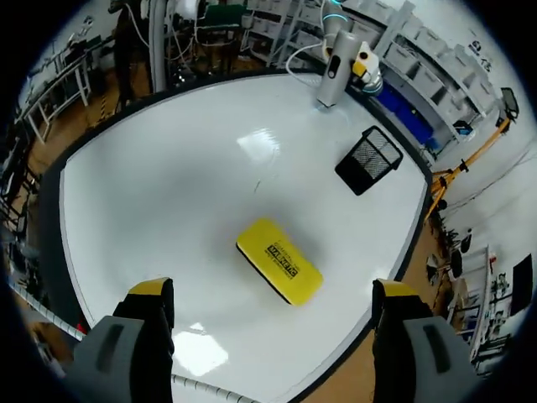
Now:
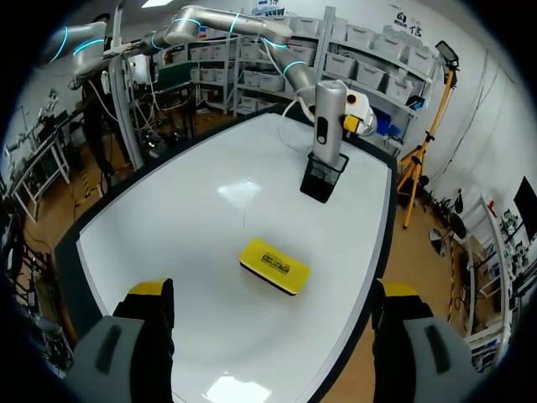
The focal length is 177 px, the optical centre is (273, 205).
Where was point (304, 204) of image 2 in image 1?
[334, 189]
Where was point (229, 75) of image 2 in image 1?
[283, 30]
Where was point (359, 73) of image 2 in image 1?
[418, 74]
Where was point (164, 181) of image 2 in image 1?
[174, 114]
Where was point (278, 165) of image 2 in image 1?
[317, 132]
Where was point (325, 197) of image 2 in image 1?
[360, 189]
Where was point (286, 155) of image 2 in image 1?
[328, 124]
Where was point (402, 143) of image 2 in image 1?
[435, 160]
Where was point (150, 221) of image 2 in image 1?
[142, 158]
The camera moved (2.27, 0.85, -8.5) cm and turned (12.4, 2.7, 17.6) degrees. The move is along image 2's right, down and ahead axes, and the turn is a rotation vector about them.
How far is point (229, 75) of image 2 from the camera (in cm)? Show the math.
Same point in image 1: (283, 30)
Lens distortion: too large to triangulate
Estimated depth ~ 207.3 cm
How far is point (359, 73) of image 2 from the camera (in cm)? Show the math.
Same point in image 1: (418, 74)
Lens distortion: too large to triangulate
Estimated depth ~ 125.5 cm
